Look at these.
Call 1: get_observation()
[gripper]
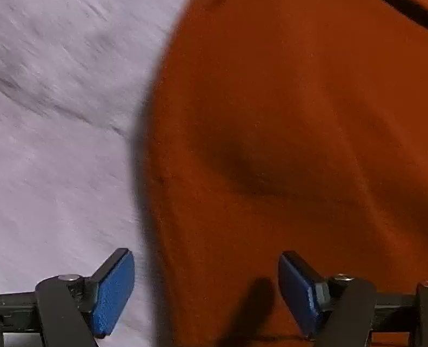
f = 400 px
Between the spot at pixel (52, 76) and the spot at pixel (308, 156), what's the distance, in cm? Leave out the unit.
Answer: 12.7
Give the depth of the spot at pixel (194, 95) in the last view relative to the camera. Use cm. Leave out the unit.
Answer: 18.2
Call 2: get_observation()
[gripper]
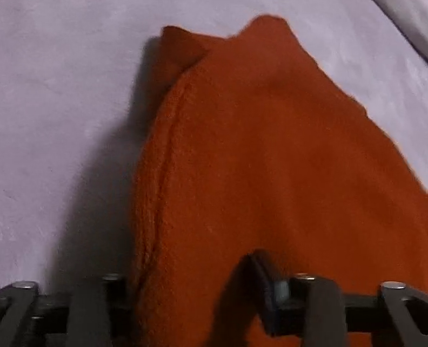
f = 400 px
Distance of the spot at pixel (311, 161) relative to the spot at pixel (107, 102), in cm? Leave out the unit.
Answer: 10.6
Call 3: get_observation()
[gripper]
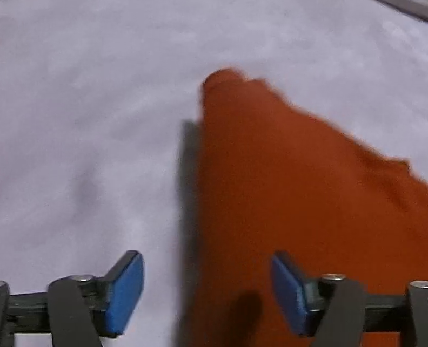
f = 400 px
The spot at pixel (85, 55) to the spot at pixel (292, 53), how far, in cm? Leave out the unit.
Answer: 22.7
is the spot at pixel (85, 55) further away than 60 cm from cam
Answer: No.
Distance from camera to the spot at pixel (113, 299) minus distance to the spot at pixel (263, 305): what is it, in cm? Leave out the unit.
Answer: -6.9
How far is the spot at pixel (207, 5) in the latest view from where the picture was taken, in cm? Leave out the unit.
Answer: 43.9
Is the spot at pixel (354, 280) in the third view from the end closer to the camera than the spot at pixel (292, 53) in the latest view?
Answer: Yes.
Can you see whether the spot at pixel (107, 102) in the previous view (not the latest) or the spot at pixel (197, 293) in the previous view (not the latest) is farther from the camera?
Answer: spot at pixel (107, 102) in the previous view (not the latest)
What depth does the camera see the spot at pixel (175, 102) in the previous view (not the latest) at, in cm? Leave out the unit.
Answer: 16.0
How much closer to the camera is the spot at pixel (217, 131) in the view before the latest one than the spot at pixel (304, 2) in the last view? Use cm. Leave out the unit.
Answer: 35.8
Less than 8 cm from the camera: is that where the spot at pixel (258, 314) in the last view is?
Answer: No.
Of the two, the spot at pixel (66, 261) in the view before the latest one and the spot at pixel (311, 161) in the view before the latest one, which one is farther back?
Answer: spot at pixel (311, 161) in the view before the latest one
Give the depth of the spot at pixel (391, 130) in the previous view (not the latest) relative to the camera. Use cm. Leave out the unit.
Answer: 40.2
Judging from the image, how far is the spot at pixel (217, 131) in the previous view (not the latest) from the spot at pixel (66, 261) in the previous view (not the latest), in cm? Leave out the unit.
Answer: 8.1
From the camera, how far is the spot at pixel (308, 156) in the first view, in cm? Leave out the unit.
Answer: 18.8
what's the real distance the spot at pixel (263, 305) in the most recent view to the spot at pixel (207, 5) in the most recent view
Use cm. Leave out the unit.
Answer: 36.7
